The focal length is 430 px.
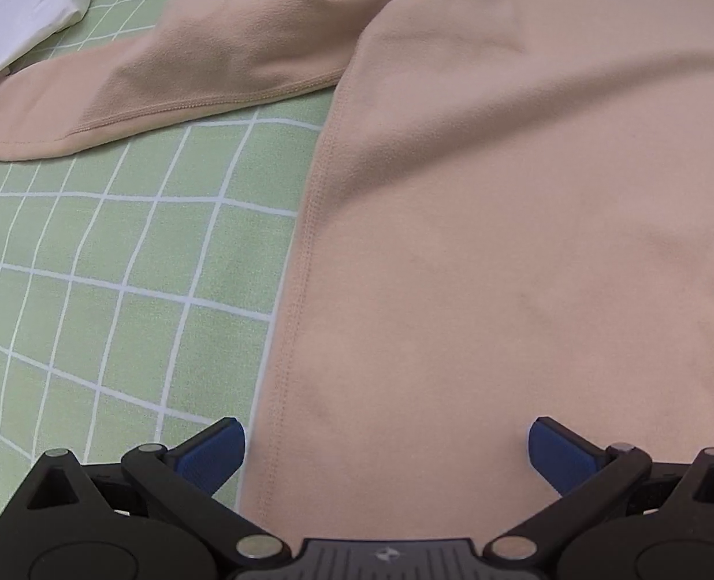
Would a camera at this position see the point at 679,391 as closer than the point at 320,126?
Yes

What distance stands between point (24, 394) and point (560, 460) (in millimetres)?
253

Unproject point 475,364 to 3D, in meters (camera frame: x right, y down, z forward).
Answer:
(0.047, 0.029, 0.166)

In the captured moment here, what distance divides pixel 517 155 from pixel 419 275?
0.080 meters

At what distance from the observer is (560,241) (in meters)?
0.178

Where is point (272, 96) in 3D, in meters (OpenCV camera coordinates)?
(-0.046, -0.104, 0.212)

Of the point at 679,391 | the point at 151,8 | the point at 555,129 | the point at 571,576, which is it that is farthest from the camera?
the point at 151,8

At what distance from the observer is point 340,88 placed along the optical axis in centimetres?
20.0

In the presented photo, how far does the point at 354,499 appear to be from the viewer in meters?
0.155

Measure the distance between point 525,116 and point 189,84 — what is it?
17.8 centimetres

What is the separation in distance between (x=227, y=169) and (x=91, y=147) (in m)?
0.107

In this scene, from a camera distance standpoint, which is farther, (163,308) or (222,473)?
(163,308)

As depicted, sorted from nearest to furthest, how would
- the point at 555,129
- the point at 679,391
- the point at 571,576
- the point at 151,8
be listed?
the point at 571,576 < the point at 679,391 < the point at 555,129 < the point at 151,8

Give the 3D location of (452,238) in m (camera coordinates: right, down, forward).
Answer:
(0.041, -0.022, 0.183)

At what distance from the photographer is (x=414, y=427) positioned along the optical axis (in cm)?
16.1

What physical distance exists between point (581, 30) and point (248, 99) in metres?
0.218

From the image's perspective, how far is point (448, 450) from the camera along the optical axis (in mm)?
157

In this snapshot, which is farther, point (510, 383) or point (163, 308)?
point (163, 308)

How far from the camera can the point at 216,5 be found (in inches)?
7.15

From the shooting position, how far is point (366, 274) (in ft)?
0.599

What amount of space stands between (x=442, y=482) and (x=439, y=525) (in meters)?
0.018

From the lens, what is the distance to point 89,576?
44 millimetres

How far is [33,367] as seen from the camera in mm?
184
